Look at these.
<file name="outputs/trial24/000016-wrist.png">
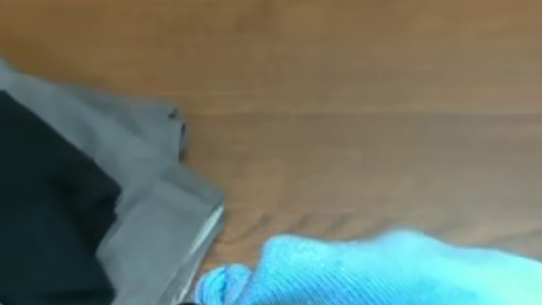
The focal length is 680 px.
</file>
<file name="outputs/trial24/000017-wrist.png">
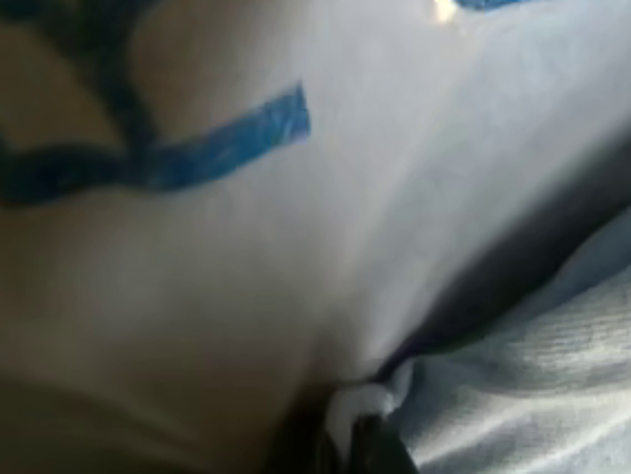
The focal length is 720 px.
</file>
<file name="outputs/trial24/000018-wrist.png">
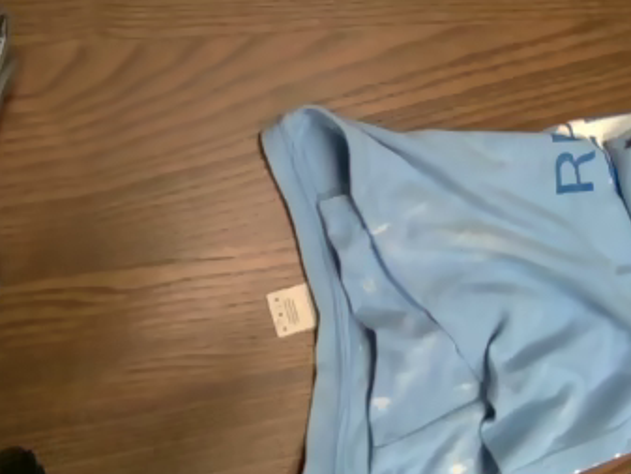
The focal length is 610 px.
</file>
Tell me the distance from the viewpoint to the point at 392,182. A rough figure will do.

The camera is 36 cm from the point at 392,182.

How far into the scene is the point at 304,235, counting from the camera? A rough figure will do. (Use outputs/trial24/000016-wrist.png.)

53 cm or so.

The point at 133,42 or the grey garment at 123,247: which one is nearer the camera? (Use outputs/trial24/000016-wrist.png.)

The grey garment at 123,247, I think.

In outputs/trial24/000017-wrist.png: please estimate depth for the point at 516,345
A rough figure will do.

That's 11 cm.

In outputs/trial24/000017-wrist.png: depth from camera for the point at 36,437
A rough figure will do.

It's about 10 cm away.

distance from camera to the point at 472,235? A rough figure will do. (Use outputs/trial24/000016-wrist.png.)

It's roughly 52 cm from the lens.

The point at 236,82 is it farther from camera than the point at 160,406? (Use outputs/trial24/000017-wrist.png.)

no

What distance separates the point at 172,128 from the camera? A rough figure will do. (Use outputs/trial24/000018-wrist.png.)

I'd say 34 cm.

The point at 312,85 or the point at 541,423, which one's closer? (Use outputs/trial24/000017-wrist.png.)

It's the point at 312,85.

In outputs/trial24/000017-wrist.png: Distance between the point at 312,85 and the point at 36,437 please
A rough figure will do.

Best guess: 6 cm.

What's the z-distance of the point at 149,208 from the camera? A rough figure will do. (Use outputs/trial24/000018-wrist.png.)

Somewhere near 34 cm.

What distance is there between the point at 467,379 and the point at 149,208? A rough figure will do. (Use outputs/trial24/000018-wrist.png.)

It comes to 21 cm.

